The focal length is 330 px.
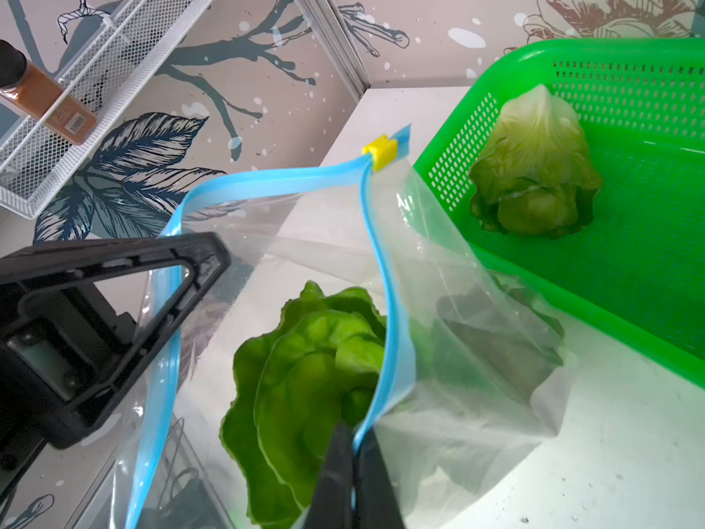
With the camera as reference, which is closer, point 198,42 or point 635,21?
point 635,21

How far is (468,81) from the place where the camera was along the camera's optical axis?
1.992ft

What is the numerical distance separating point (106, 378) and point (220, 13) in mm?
602

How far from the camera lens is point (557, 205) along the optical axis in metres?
0.337

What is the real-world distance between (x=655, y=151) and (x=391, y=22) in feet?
1.520

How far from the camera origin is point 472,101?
1.347 feet

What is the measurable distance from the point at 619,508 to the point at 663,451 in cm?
5.6

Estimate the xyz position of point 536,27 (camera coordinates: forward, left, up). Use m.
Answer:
(0.474, -0.268, 0.323)

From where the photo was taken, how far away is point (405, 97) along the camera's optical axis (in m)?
0.635

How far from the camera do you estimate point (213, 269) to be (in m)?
0.141

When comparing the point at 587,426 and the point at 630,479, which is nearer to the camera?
the point at 630,479

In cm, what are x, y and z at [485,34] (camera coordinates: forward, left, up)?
(52.3, -21.3, 34.5)

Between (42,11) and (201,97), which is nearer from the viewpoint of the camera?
(42,11)

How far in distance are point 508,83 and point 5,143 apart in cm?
61.8

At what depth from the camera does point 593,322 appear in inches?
10.20

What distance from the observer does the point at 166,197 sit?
56.5 cm

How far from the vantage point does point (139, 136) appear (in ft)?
1.681
